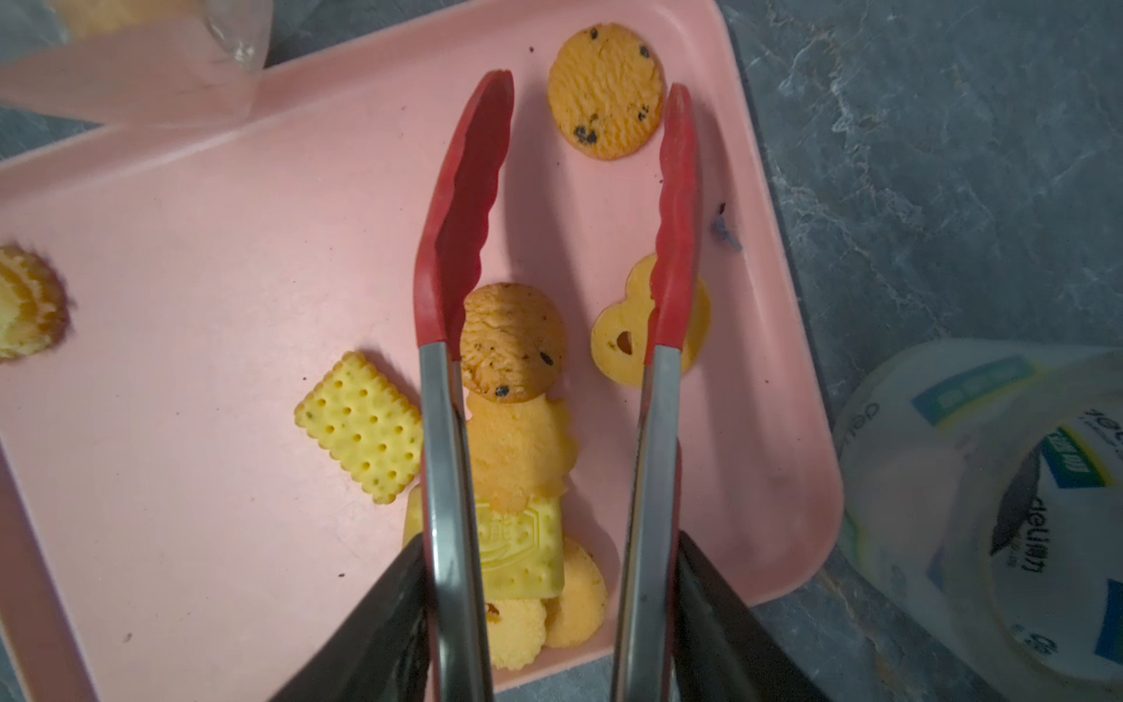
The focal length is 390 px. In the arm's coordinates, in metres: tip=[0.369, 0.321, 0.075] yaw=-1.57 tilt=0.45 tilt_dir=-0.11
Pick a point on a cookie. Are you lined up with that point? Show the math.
Cookie: pixel (606, 74)
Where the gripper would land: (549, 494)
Gap right in the image ≈ 0.020 m
Gap up in the image ≈ 0.137 m
Image right, in the arm's axes = (cos(yaw), sin(yaw)) = (cos(-1.57), sin(-1.57)) = (0.001, -1.000)
Image up, in the arm's axes = (-sin(yaw), cos(yaw)) = (1.000, 0.001)
Move = gap right × image right + gap up × image up = 0.020 × (0.001, -1.000) + 0.137 × (1.000, 0.001) = (0.137, -0.020) m
Goal = tip + move = (0.369, 0.321) + (0.137, -0.020) = (0.506, 0.301) m
Length of the move = √(0.137² + (-0.020)²) = 0.138 m
Lined up (within 0.02 m)? 0.138 ≥ 0.02, so no
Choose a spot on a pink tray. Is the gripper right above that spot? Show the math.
Pink tray: pixel (228, 244)
Where the gripper would land: (549, 494)
Gap right in the image ≈ -0.119 m
Gap up in the image ≈ 0.082 m
Image right, in the arm's axes = (cos(yaw), sin(yaw)) = (cos(-1.57), sin(-1.57)) = (0.001, -1.000)
Image up, in the arm's axes = (-sin(yaw), cos(yaw)) = (1.000, 0.001)
Move = gap right × image right + gap up × image up = -0.119 × (0.001, -1.000) + 0.082 × (1.000, 0.001) = (0.082, 0.119) m
Goal = tip + move = (0.369, 0.321) + (0.082, 0.119) = (0.451, 0.440) m
Length of the move = √(0.082² + 0.119²) = 0.145 m
Lined up (within 0.02 m)? 0.145 ≥ 0.02, so no
